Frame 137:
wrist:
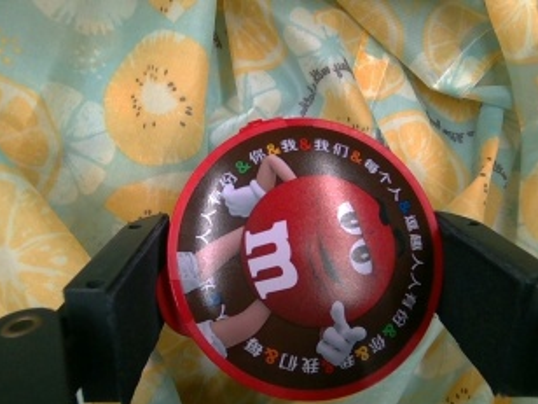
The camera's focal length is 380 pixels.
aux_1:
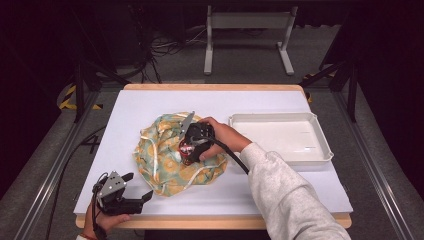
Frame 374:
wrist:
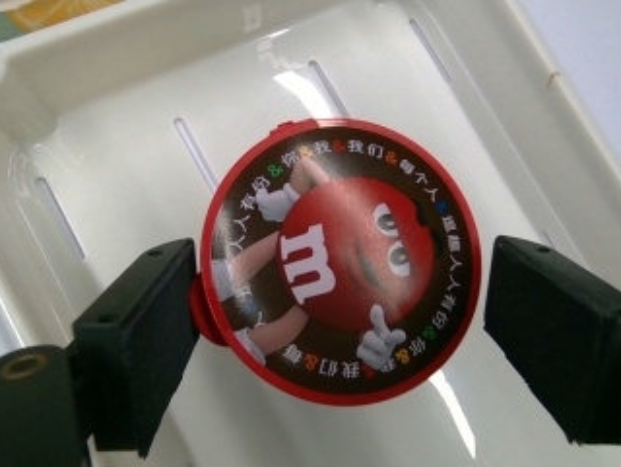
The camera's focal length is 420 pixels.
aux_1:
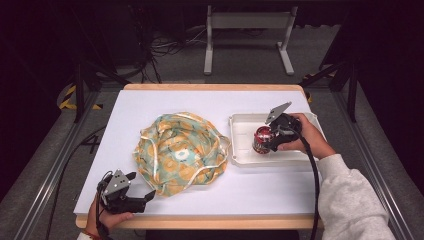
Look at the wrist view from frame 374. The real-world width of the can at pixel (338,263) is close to 2.2 in.
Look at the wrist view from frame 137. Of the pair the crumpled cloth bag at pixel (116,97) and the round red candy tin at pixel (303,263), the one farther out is the crumpled cloth bag.
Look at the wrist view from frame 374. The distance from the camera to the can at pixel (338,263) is 3.2 in.
